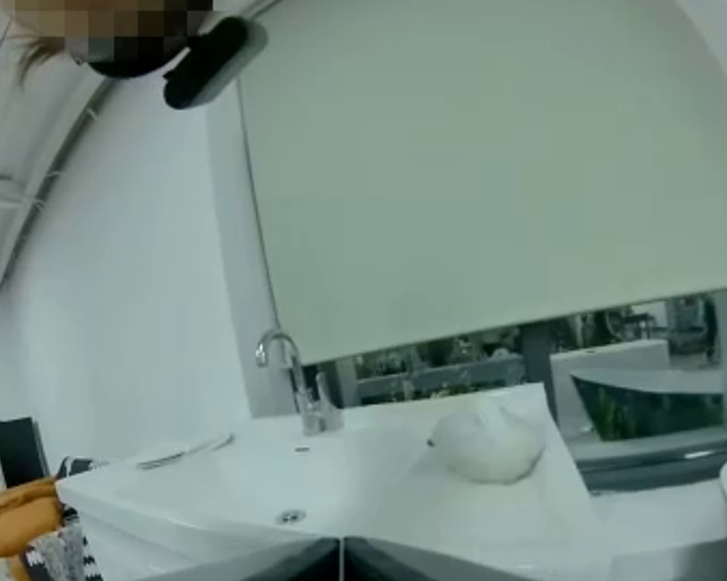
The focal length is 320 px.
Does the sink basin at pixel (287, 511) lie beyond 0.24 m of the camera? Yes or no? yes
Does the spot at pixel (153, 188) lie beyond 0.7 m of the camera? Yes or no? yes
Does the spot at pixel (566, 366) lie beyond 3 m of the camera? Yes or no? no
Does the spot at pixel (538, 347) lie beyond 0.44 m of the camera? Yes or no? yes
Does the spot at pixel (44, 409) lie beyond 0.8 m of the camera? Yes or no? yes
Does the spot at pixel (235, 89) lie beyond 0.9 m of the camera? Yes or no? yes
